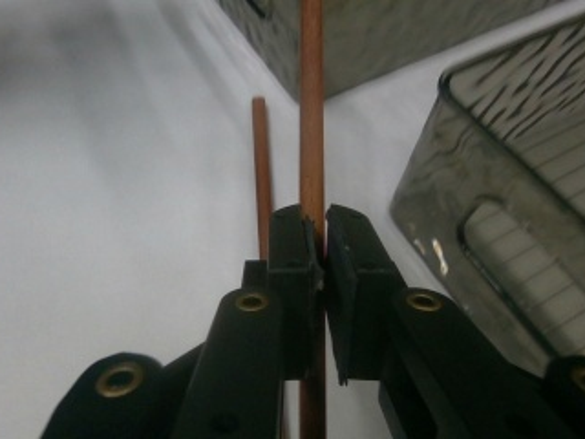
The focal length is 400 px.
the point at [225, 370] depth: 5.4 cm
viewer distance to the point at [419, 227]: 16.5 cm
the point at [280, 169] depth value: 19.8 cm
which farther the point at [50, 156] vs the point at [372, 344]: the point at [50, 156]
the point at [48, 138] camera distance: 20.5 cm
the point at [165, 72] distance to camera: 23.0 cm
